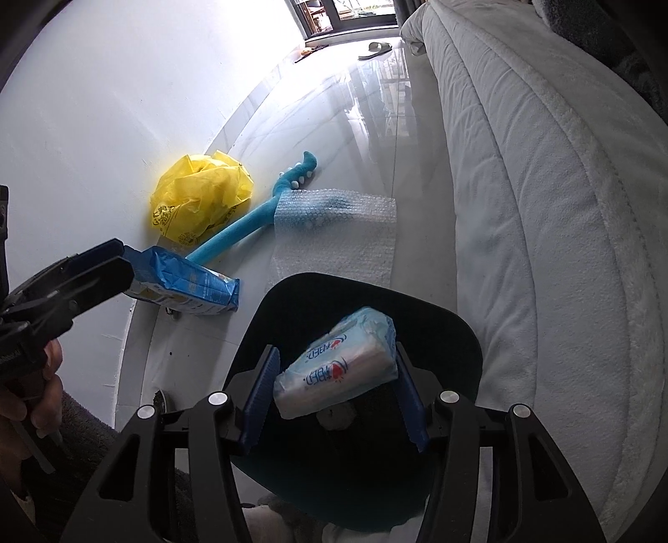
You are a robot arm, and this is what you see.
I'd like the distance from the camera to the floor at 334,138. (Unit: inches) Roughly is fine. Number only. 30
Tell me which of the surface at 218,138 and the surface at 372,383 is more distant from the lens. surface at 218,138
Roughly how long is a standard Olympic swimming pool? 50 metres
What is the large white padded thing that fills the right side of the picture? It looks like the side of a bed or a sofa covered with white quilted fabric.
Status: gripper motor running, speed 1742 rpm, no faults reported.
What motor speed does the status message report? The reported motor speed is 1742 rpm.
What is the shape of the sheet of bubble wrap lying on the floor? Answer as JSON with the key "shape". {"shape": "rectangular"}
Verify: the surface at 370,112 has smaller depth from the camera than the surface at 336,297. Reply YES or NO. NO
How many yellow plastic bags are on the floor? There is one yellow plastic bag on the floor.
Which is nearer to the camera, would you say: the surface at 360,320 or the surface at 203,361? surface at 360,320
